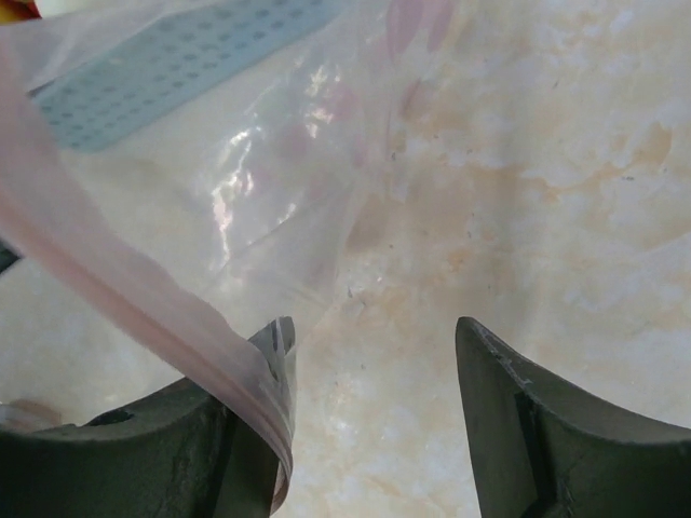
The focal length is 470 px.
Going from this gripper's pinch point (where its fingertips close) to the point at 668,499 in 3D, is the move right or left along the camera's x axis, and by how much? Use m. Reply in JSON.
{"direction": "right", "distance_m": 0.021}

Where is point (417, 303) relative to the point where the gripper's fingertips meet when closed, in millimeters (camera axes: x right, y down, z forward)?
(33, 5, 124)

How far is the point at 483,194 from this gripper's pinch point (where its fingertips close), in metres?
0.138

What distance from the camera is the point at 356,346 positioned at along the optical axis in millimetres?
292

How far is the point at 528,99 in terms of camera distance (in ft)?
0.796

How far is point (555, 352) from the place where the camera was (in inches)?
9.20

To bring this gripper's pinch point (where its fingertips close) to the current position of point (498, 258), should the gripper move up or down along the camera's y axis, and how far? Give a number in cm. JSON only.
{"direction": "up", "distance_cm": 2.2}

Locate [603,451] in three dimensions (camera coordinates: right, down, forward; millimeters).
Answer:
(28, 21, 49)

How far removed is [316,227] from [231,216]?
0.242ft

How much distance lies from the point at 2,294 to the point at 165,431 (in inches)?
20.86

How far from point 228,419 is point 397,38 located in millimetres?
260

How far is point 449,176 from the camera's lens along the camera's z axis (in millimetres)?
264

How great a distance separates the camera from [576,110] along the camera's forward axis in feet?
0.756

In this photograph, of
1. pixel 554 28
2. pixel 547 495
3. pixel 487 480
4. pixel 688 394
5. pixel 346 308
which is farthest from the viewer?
pixel 346 308

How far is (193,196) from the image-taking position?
1.193ft

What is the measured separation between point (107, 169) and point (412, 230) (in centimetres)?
28.6

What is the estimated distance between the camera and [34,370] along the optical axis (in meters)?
0.465

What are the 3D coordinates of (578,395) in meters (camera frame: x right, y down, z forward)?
(0.045, 0.026, 0.085)

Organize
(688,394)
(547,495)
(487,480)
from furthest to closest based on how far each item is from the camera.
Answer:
(688,394) > (487,480) > (547,495)

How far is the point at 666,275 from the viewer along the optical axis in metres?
0.209

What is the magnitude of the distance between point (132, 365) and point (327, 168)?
23.6cm

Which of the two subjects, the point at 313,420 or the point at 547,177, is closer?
the point at 547,177

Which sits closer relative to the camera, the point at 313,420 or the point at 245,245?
the point at 313,420

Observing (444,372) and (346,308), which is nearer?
(444,372)

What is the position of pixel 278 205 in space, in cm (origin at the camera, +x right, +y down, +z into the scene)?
(-4.5, -3.7, 32.5)

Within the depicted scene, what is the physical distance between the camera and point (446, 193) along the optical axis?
10.42 inches

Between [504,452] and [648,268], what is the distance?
0.174m
